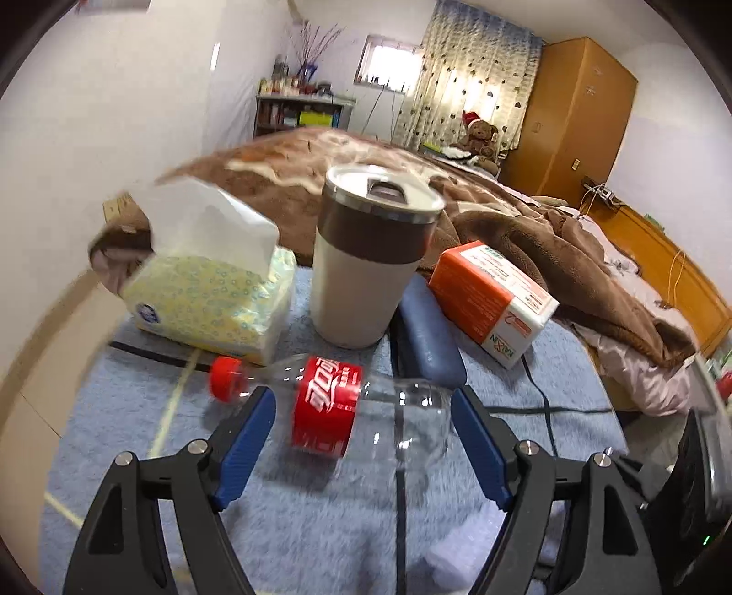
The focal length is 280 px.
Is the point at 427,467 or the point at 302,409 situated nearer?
the point at 302,409

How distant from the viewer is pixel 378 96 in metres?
1.860

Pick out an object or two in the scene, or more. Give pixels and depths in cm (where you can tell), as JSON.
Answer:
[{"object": "beige tumbler", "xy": [366, 256], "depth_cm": 16.7}, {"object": "brown blanket", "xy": [526, 229], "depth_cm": 55.0}, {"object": "blue checked cloth", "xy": [320, 527], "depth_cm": 13.0}, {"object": "blue glasses case", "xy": [430, 339]}, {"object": "yellow tissue pack", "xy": [215, 298], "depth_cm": 17.1}, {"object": "empty clear cola bottle", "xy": [348, 403]}]

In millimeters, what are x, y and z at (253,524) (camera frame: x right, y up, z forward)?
(-63, -120, 120)

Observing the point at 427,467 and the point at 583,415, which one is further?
the point at 583,415

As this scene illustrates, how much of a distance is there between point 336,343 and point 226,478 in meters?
0.163

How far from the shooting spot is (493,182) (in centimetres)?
134.3

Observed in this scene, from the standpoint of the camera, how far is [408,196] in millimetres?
160

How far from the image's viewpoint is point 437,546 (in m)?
0.130

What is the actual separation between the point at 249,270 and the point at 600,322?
729mm

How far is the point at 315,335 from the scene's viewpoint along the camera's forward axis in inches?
9.36

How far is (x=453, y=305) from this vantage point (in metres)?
0.281

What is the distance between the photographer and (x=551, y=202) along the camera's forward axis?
143.5 cm

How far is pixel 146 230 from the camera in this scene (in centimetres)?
35.5

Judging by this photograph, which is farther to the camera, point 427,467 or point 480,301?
point 480,301

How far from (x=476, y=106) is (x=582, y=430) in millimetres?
2557

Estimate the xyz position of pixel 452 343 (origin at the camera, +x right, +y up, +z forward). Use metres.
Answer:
(0.078, -0.024, 0.234)

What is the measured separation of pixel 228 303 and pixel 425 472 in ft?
0.578
